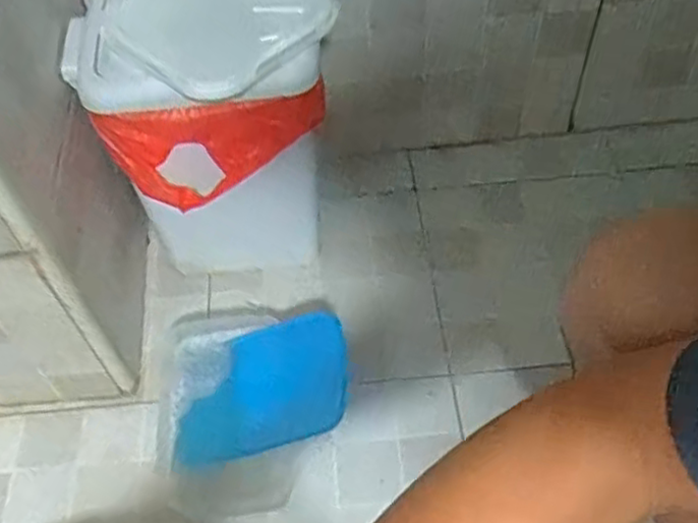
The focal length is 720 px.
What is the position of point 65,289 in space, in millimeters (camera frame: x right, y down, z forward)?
(-282, 28, 711)

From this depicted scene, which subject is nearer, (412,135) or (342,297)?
(342,297)

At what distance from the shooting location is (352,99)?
1.342 meters

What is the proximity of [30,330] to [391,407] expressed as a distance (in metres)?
0.406

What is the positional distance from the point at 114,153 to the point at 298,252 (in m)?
0.297

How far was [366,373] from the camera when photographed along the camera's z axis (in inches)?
33.09

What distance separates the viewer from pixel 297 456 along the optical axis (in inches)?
31.03

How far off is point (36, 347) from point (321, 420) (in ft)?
1.060

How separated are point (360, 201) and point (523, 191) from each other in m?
0.238

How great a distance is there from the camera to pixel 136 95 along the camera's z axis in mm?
716

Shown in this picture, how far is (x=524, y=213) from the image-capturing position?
106.8cm

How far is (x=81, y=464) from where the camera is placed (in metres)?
0.827

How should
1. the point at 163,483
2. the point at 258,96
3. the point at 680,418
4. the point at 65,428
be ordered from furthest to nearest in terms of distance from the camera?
the point at 65,428 → the point at 163,483 → the point at 258,96 → the point at 680,418

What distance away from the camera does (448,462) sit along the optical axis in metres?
0.391

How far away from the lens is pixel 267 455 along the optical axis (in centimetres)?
78.5

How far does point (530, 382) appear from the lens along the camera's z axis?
0.874 meters

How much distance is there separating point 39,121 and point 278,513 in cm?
47.4

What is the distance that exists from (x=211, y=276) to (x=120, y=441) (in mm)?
256

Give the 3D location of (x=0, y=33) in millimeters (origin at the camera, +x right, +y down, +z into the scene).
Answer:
(-311, -204, 637)

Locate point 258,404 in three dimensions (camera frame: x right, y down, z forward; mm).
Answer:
(-102, 161, 813)

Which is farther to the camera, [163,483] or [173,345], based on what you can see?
[173,345]

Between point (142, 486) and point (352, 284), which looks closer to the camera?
point (142, 486)

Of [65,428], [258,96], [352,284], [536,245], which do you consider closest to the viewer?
[258,96]
